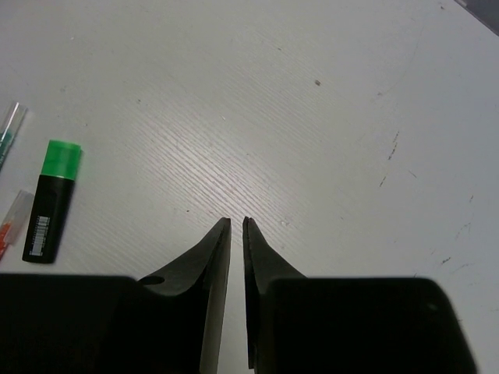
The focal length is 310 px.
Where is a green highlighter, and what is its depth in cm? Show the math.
Location: (59, 171)
Edge pixels: (38, 262), (65, 142)
Span in pixels = sqrt((65 - 38)^2 + (262 - 142)^2) = 123 px
Actual span ≈ 10.4 cm
Depth = focal length * actual span / span in pixels = 310 * 10.4 / 123 = 26.2 cm
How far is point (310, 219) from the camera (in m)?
0.305
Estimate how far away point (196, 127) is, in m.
0.302
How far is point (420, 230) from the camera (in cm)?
32.3
